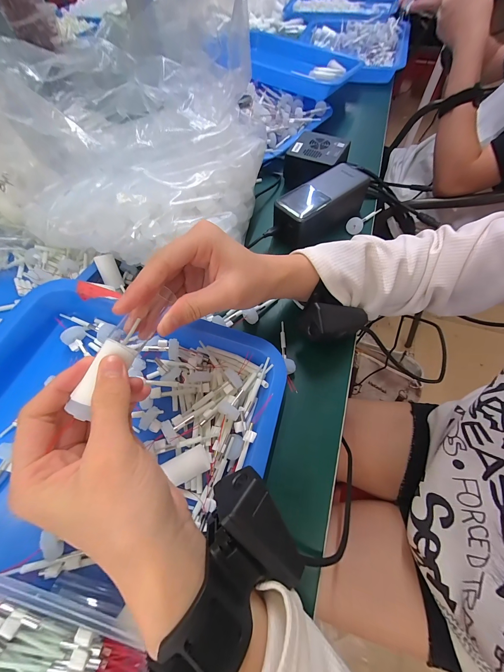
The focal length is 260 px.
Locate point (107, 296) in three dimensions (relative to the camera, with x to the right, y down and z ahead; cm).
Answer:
(-14.4, -3.9, 25.5)

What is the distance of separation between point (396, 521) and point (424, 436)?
0.133m

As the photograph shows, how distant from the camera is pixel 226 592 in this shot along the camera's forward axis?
133 millimetres

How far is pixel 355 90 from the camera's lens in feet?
1.810

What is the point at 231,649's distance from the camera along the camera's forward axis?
118 mm

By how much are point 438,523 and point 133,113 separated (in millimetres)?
635

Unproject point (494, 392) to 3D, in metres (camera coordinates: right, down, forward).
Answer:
(0.225, 0.053, 0.238)

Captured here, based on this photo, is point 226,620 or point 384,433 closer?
point 226,620

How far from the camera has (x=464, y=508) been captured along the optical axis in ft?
0.901

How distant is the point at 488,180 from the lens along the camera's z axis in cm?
50.8

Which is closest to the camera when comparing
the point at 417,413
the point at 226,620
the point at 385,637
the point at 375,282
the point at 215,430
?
the point at 226,620

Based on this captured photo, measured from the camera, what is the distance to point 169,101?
33.5cm

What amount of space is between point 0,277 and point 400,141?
1186 millimetres

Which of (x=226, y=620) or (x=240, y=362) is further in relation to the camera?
(x=240, y=362)

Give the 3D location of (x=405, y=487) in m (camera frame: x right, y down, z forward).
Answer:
(0.230, 0.228, 0.384)

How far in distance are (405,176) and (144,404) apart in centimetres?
86.9

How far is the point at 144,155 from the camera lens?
269 mm

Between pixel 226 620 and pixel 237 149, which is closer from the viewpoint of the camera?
pixel 226 620

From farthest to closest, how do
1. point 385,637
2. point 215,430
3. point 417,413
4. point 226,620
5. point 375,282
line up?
1. point 417,413
2. point 385,637
3. point 375,282
4. point 215,430
5. point 226,620

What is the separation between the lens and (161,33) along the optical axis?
0.432 metres

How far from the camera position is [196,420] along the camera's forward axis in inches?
8.92

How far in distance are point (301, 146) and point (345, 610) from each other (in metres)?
0.625

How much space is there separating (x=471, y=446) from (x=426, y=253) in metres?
0.207
